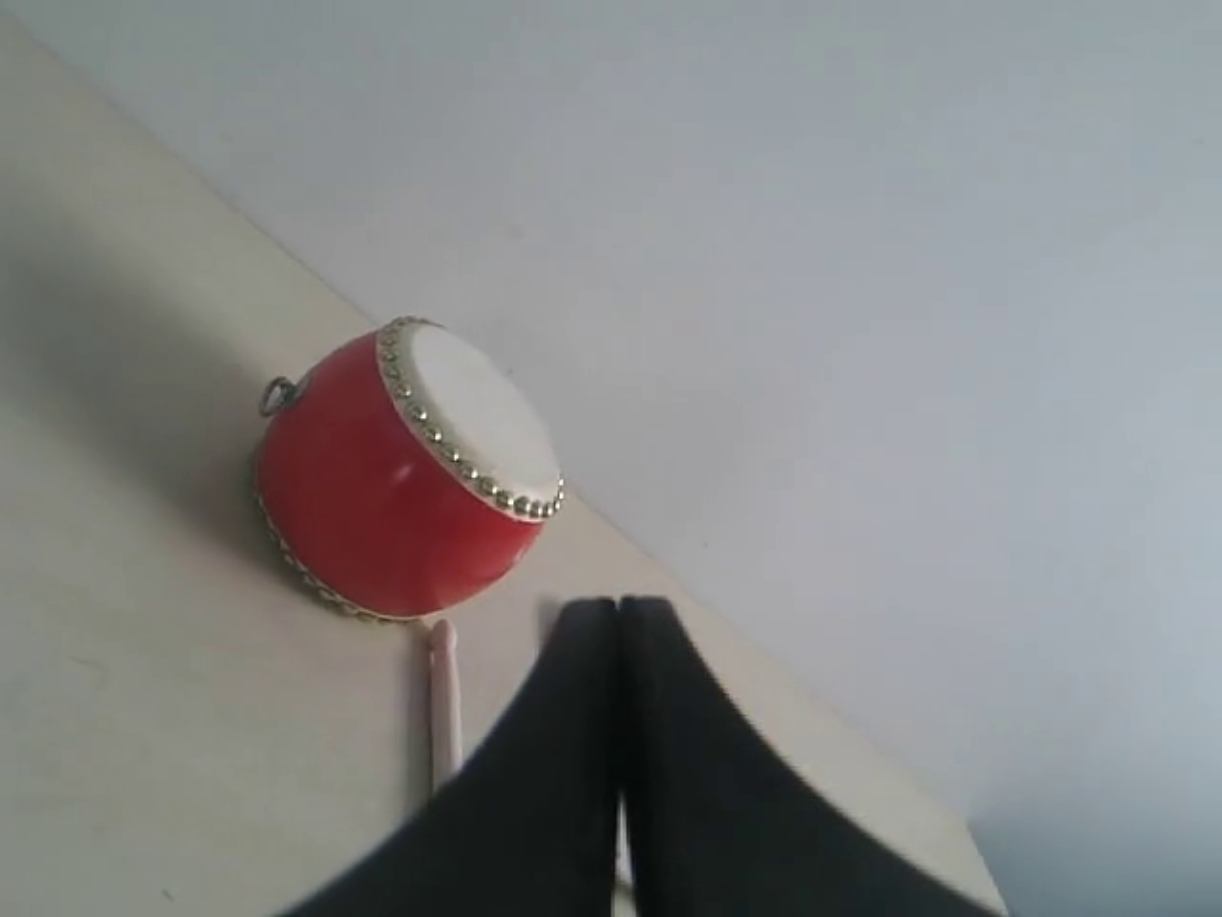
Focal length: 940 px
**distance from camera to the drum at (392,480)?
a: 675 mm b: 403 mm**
b

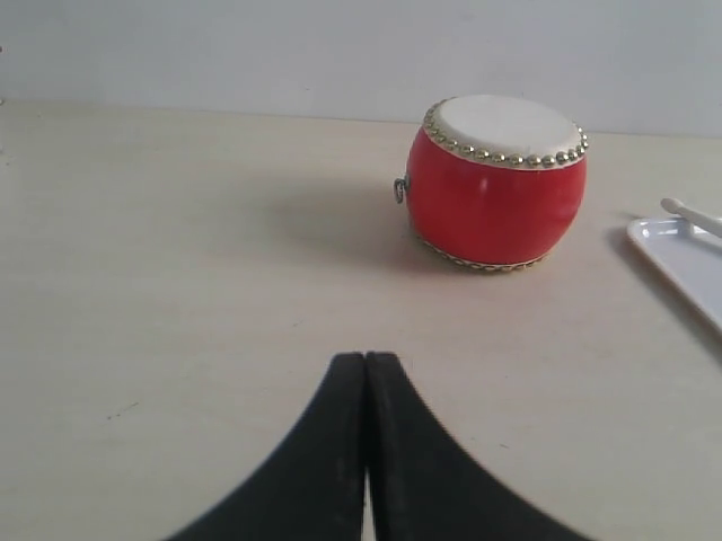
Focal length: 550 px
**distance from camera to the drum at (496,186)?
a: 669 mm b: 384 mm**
b

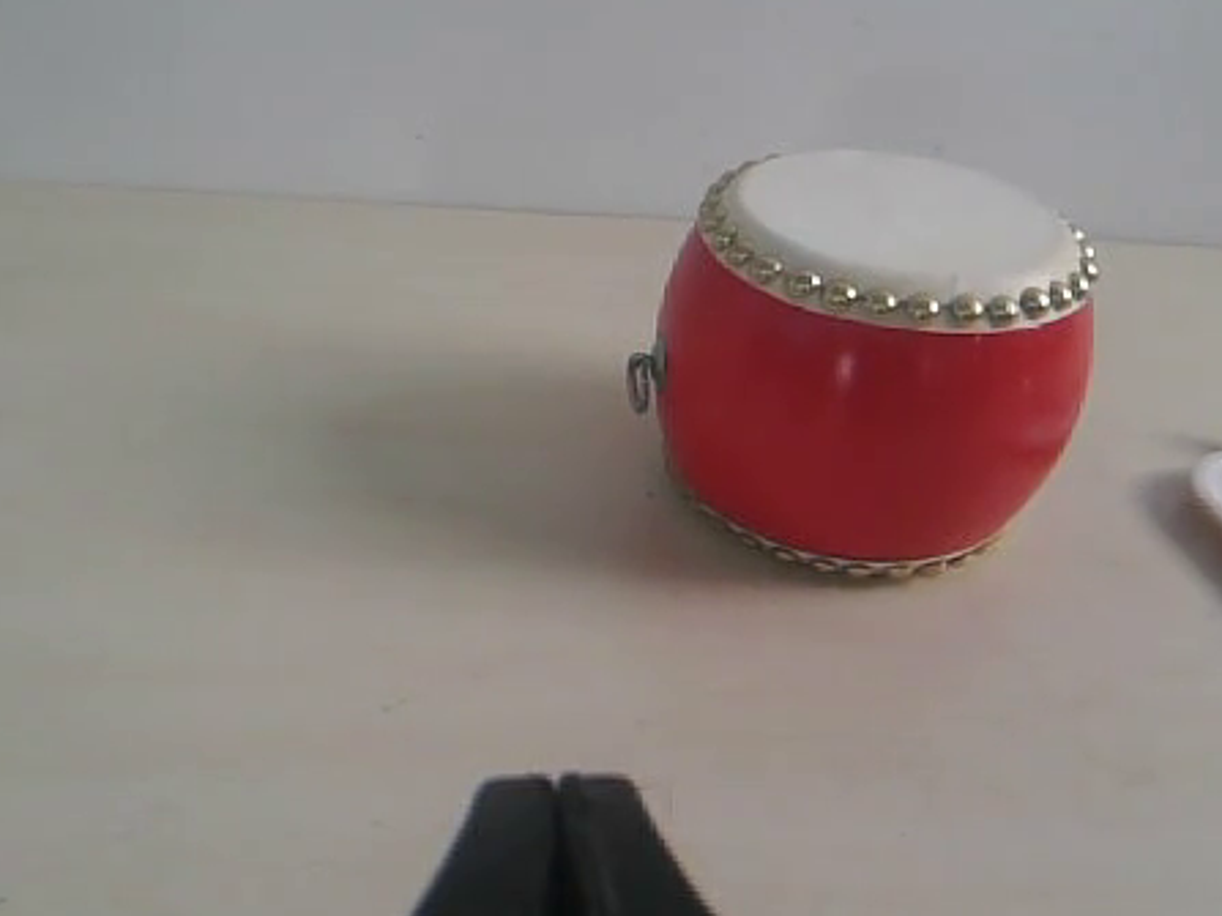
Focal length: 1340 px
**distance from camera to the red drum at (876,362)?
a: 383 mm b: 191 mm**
a

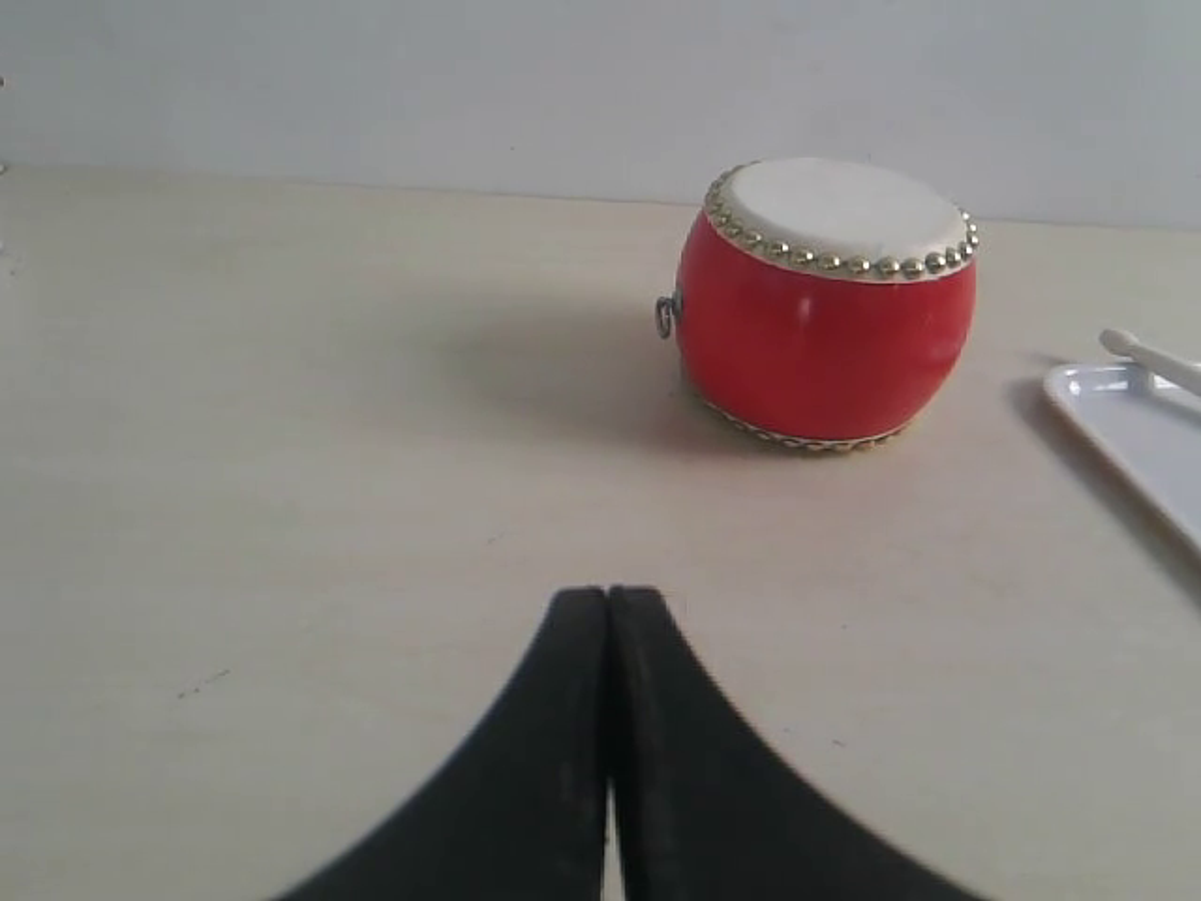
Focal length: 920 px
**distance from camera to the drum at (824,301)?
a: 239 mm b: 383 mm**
b

